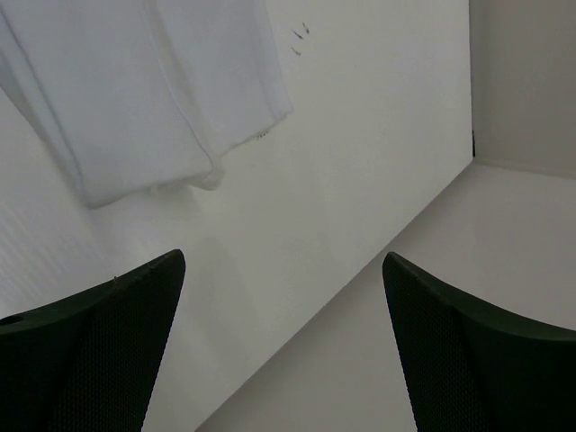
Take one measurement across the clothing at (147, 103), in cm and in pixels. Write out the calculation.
Physical span ≈ 20.0 cm
Endpoints: (13, 103), (290, 103)
Apparent span = 290 − 13 = 277 px
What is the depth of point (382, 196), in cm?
45.5
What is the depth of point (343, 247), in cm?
43.0
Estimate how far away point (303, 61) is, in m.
0.32
